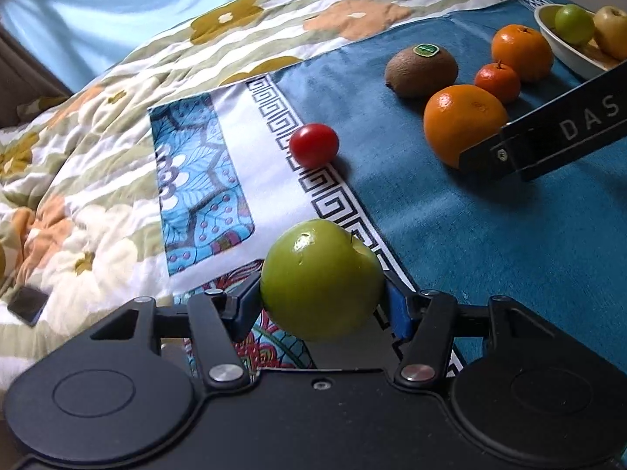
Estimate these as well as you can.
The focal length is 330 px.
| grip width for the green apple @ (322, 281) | 4.9 cm |
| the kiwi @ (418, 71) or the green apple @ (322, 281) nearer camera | the green apple |
